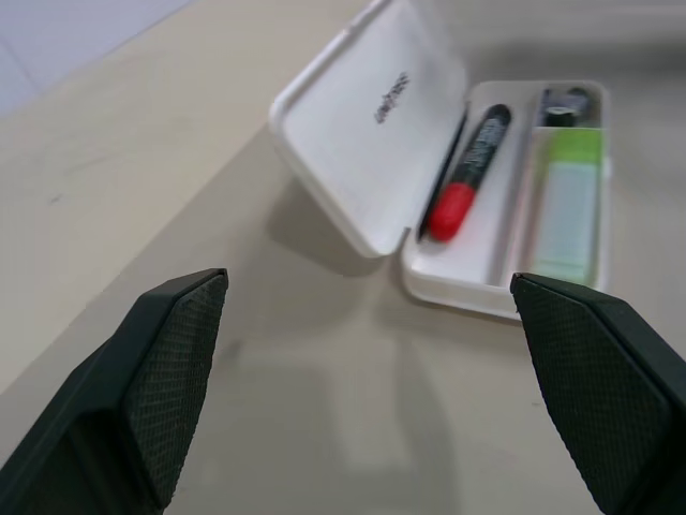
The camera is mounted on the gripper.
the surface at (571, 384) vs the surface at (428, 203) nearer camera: the surface at (571, 384)
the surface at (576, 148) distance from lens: 22.8 centimeters
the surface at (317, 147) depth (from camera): 17.5 centimeters
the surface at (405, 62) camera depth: 24.3 centimeters
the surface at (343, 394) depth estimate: 17.9 centimeters
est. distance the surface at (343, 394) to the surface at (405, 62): 18.6 centimeters
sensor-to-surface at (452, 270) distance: 21.1 centimeters
